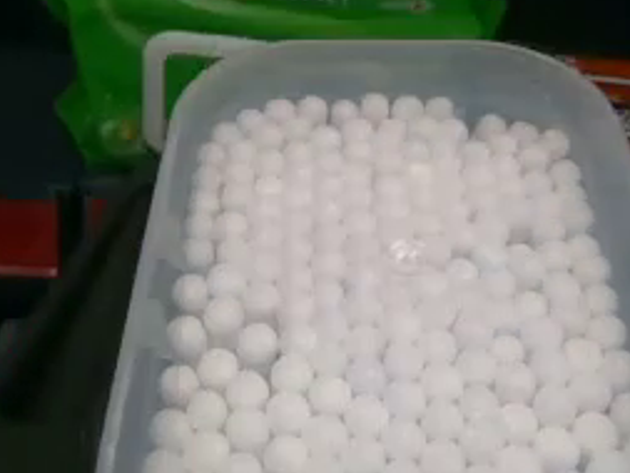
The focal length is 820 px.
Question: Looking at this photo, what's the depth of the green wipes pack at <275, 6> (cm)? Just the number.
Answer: 37.0

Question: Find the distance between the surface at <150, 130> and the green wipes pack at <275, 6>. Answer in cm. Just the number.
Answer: 8.8

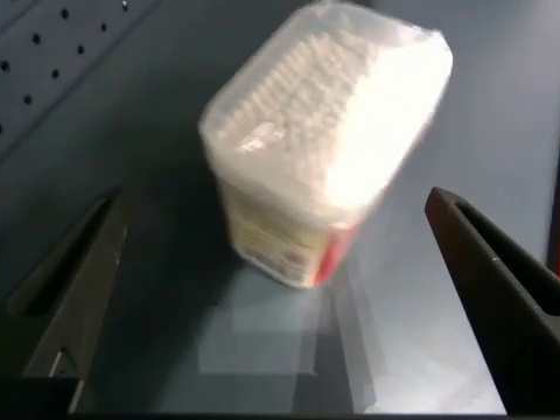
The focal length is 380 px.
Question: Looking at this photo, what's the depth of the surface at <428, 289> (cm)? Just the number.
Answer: 18.2

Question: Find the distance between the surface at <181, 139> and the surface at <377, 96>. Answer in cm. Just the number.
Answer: 13.2

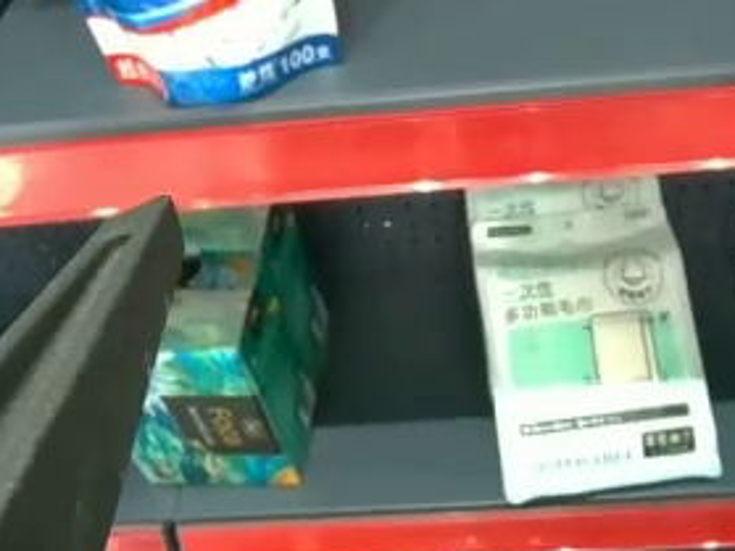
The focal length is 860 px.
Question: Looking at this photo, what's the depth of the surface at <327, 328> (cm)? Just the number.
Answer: 87.7

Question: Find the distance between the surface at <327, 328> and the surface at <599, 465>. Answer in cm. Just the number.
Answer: 31.7

